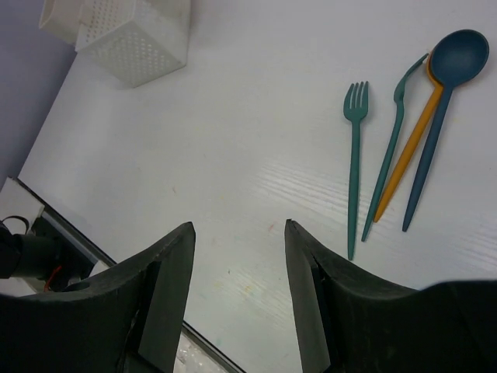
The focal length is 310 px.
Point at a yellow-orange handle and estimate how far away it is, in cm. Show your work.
Position in the image: (422, 124)
Endpoints: (374, 221), (440, 86)
Apparent size = √((440 - 374)² + (221 - 86)²) = 150 px
True size ≈ 13.2 cm
Distance = focal length × true size / apparent size = 310 × 13.2 / 150 = 27.3 cm
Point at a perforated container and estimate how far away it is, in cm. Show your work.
Position in the image: (135, 38)
Endpoints: (76, 43), (187, 43)
Apparent size = 187 - 76 = 111 px
True size ≈ 15.9 cm
Distance = focal length × true size / apparent size = 310 × 15.9 / 111 = 44.4 cm
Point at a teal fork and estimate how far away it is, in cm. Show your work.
Position in the image: (356, 99)
Endpoints: (355, 83), (355, 232)
Apparent size = 232 - 83 = 149 px
True size ≈ 14.9 cm
Distance = focal length × true size / apparent size = 310 × 14.9 / 149 = 31.0 cm
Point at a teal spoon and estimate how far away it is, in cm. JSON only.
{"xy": [401, 87], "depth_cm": 27.7}
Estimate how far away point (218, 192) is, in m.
0.36
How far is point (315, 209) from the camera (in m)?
0.30
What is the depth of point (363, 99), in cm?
29.3
